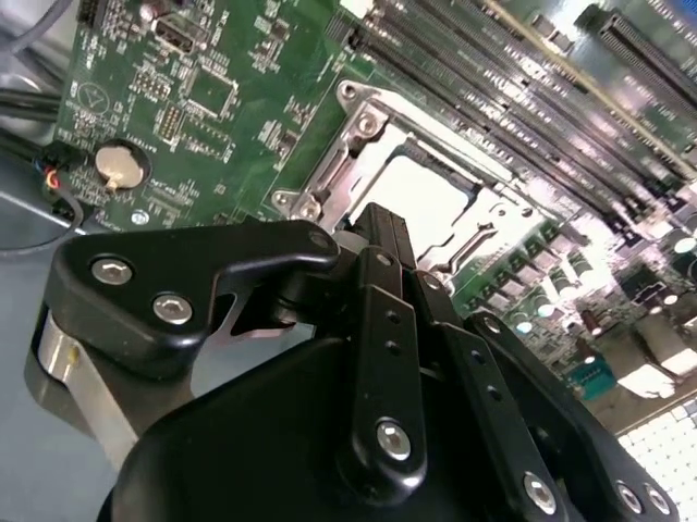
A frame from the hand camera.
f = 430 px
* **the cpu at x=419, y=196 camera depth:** 18.1 centimetres
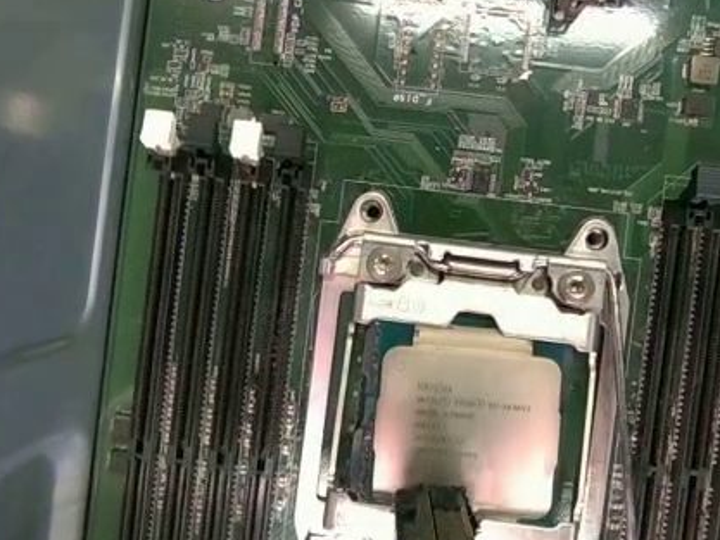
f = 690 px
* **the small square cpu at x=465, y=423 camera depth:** 16.3 centimetres
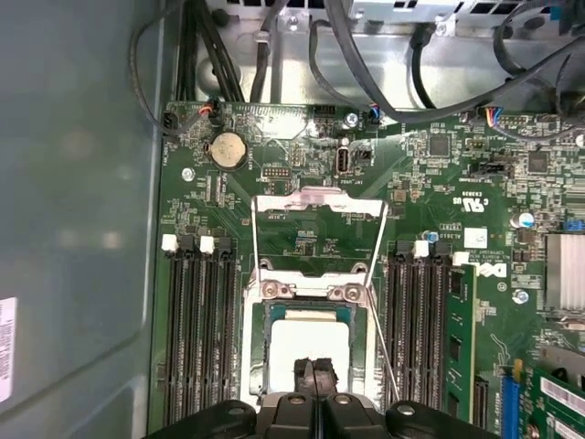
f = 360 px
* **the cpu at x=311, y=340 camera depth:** 19.9 centimetres
